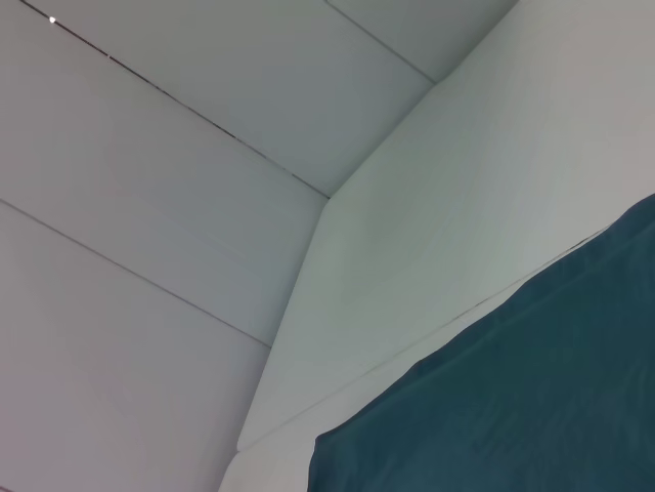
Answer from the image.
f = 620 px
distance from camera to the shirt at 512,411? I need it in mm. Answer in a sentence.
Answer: The camera is separated from the shirt at 512,411 by 436mm.
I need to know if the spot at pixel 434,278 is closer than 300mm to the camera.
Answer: no
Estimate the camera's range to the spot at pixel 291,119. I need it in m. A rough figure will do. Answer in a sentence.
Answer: From the lens, the spot at pixel 291,119 is about 1.24m away.
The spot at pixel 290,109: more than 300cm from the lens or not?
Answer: no
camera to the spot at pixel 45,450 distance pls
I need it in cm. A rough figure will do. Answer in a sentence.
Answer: The spot at pixel 45,450 is at a depth of 90cm.
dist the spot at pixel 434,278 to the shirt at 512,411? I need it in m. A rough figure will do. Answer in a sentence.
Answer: The shirt at 512,411 lies at a distance from the spot at pixel 434,278 of about 0.26m.
